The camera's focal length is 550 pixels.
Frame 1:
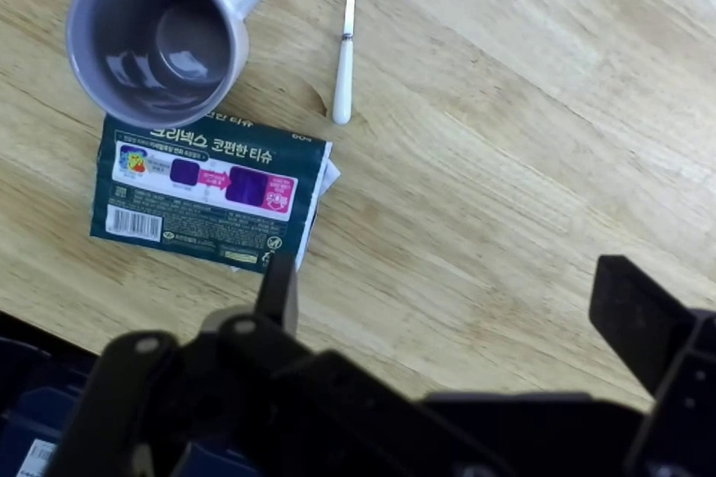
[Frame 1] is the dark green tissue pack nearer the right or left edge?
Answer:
left
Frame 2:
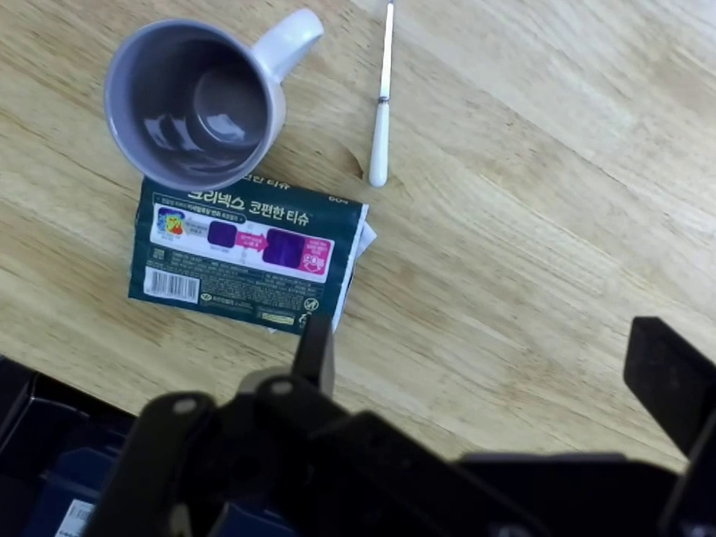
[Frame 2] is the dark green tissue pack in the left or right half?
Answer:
left
